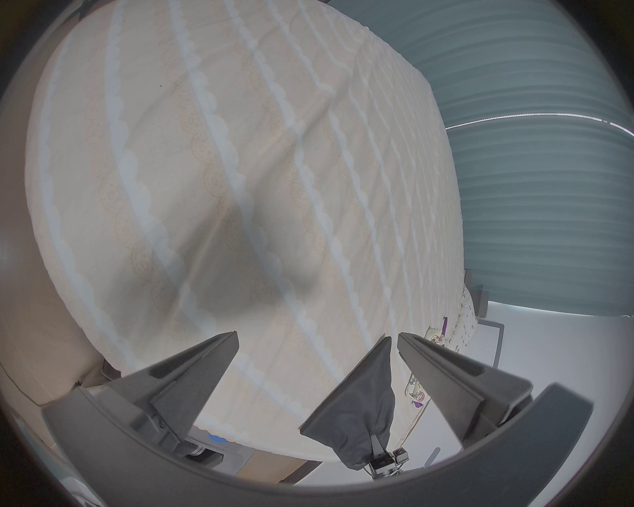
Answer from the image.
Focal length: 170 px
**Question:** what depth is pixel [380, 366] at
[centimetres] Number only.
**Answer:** 27.3

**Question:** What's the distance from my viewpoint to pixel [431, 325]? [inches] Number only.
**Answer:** 20.8

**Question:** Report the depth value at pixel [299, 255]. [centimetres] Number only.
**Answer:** 16.8

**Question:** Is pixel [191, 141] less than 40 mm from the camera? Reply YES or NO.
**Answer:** NO

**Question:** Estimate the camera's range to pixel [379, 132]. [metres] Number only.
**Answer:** 0.244

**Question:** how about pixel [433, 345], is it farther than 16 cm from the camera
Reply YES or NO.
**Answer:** NO

